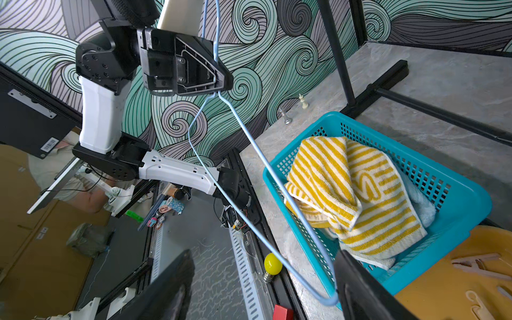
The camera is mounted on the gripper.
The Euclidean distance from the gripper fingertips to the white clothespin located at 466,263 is 39 centimeters.
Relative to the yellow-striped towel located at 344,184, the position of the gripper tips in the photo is lower.
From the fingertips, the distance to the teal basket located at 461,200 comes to 36 centimeters.
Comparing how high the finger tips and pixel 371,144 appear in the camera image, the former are lower.
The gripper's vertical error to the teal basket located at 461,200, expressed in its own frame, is 9 centimeters down.
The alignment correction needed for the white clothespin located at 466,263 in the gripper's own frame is 32 centimeters to the right and 18 centimeters down.
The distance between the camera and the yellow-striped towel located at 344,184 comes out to 33 centimeters.
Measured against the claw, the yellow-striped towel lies right.
